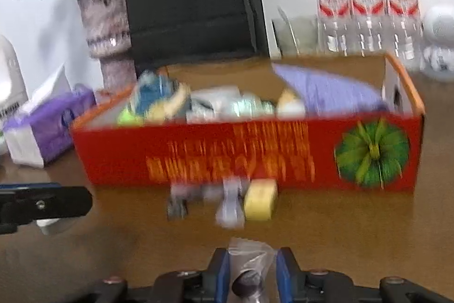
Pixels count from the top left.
- Towing the purple tissue pack seen at column 46, row 127 and the yellow block seen at column 261, row 204 away from the lens together, is the purple tissue pack seen at column 46, row 127 the trailing one?
- No.
- Suppose a bug flipped the camera feed horizontally. Would the purple tissue pack seen at column 46, row 127 then show up to the left or right of the yellow block seen at column 261, row 204?
- Right.
- To get the purple tissue pack seen at column 46, row 127 sharp after focusing on the yellow block seen at column 261, row 204, would the focus have to move closer in?
- No.
- If this image were projected onto a thin translucent screen, which side of the yellow block seen at column 261, row 204 would the purple tissue pack seen at column 46, row 127 seem to be on, right or left, to someone standing behind the screen?
- Right.
- In standard image coordinates, where y grows downward, which of the purple tissue pack seen at column 46, row 127 or the yellow block seen at column 261, row 204 has the smaller y value?
- The purple tissue pack.
